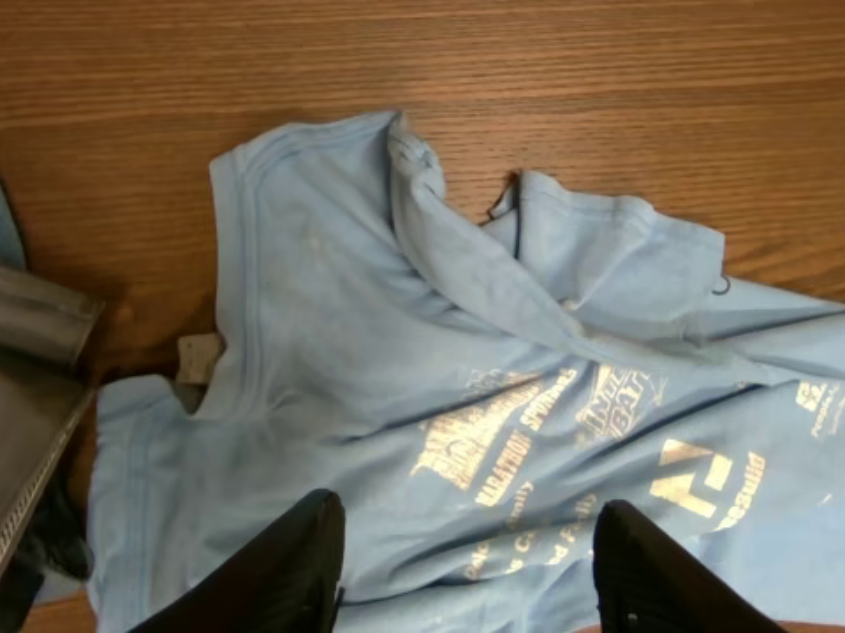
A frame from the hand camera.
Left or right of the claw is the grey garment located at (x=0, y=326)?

left

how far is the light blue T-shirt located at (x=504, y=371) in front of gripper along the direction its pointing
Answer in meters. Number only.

0.212

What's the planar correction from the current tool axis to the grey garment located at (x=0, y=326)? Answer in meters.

left 0.187; down 0.029

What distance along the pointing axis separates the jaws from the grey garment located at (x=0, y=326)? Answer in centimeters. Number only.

12.9

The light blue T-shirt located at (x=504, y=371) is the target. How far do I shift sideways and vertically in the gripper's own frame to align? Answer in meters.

right 0.018; down 0.101

